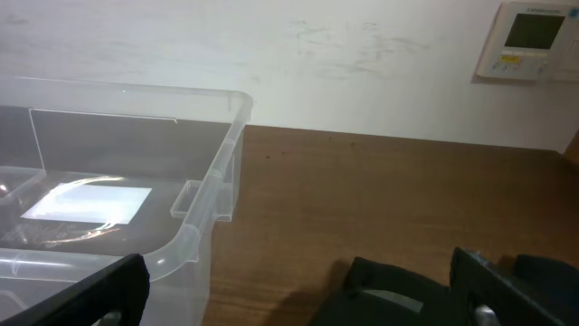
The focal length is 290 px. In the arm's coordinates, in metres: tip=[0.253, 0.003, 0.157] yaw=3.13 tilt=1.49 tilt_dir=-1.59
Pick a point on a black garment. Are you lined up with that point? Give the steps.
Black garment: pixel (389, 294)
Where the gripper would land if lowered straight down: below the image
Offset right in the image ≈ 0.095 m
Offset up in the image ≈ 0.093 m
Image right, in the arm's axes = (cos(yaw), sin(yaw)) = (cos(3.13), sin(3.13)) = (-1.000, 0.012)
Image up, in the arm's axes = (-sin(yaw), cos(yaw)) = (-0.012, -1.000)
Move = offset right * image right + offset up * image up = 0.095 * (-1.000, 0.012) + 0.093 * (-0.012, -1.000) = (-0.096, -0.092) m
Goal = tip + move = (0.253, 0.003) + (-0.096, -0.092) = (0.157, -0.089) m
Length of the move = sqrt((-0.096)^2 + (-0.092)^2) = 0.133 m
Lined up (within 0.02 m)? 0.133 >= 0.02, so no
